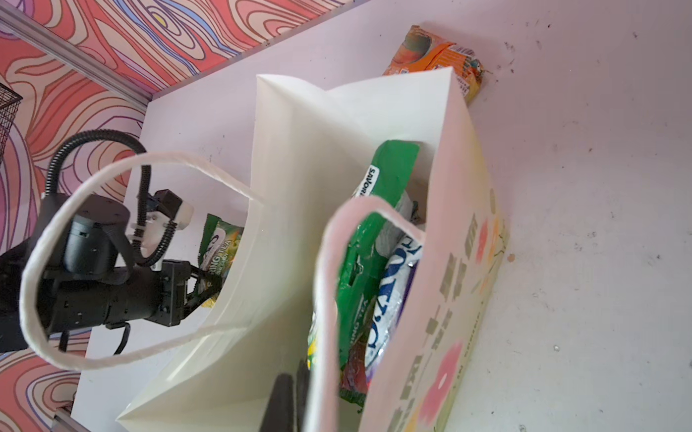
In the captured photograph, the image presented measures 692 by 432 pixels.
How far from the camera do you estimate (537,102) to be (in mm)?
383

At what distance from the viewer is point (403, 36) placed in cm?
48.2

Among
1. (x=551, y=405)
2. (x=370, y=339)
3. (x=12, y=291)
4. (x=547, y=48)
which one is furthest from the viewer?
(x=547, y=48)

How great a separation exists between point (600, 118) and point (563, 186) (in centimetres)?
6.8

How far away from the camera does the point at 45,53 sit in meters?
0.64

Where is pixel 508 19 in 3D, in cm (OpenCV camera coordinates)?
(18.6, -21.8, 42.0)

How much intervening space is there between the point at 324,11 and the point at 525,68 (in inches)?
14.34

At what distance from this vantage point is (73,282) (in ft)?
0.91

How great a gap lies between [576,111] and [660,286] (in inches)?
6.22

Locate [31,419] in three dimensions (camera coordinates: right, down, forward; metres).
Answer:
(-0.661, 0.404, 0.616)

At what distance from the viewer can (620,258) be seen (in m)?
0.32

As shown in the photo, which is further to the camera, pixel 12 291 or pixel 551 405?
pixel 551 405

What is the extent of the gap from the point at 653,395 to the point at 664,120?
8.24 inches

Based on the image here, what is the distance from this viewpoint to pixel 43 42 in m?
0.63

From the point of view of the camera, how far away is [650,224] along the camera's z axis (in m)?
0.32

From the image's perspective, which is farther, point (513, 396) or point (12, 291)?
point (513, 396)

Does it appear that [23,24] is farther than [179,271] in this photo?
Yes

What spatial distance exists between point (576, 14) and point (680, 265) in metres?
0.25

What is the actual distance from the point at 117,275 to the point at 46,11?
66.9 cm

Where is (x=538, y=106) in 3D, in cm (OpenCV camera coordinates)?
(19.4, -10.7, 38.1)

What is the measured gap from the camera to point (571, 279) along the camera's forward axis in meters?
0.33

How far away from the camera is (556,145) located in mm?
364

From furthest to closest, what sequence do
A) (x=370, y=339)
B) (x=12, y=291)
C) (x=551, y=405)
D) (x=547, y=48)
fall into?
(x=547, y=48)
(x=551, y=405)
(x=12, y=291)
(x=370, y=339)
